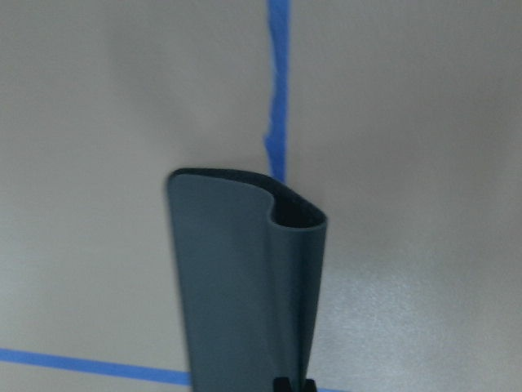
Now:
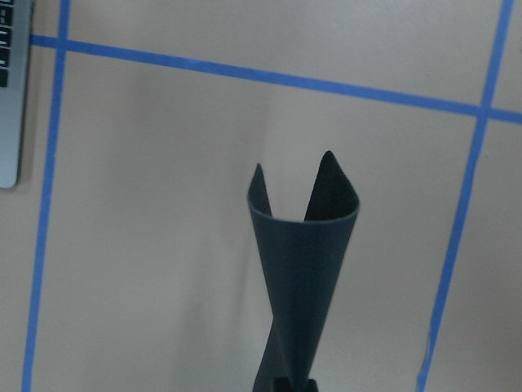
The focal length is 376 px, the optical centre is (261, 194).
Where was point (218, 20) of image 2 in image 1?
out of view
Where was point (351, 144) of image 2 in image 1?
out of view
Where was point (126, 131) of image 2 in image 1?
out of view
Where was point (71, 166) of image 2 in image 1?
out of view
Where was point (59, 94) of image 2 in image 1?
out of view
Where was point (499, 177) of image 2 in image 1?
out of view
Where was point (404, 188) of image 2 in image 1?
out of view
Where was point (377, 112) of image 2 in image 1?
out of view
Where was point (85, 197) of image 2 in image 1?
out of view
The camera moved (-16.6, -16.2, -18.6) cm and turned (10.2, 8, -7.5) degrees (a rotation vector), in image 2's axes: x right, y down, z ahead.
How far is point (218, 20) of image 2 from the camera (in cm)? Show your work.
In image 1: out of view, so can't triangulate
Depth by eye: about 34.0 cm
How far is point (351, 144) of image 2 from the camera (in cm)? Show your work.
In image 1: out of view, so can't triangulate
Depth by eye: about 34.8 cm
